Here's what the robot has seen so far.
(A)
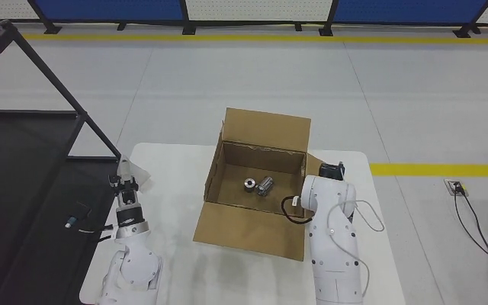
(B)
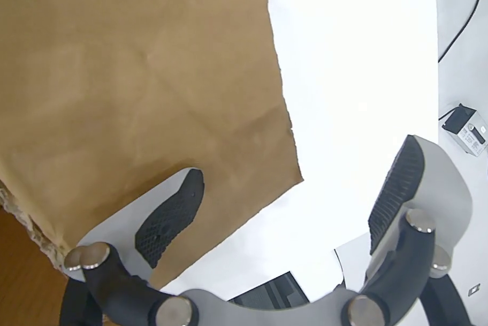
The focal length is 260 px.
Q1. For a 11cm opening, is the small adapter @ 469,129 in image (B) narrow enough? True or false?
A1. false

